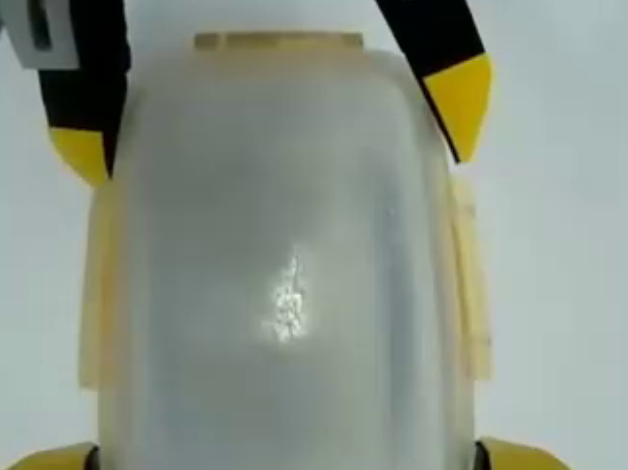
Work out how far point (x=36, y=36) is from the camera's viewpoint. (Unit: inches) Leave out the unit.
3.5
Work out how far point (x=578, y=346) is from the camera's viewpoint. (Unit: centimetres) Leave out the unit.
18.6
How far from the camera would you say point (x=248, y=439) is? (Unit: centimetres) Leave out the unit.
12.0
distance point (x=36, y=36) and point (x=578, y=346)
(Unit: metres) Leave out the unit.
0.271
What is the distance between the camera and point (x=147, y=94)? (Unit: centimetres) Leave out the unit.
15.2
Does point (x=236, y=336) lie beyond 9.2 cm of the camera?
yes
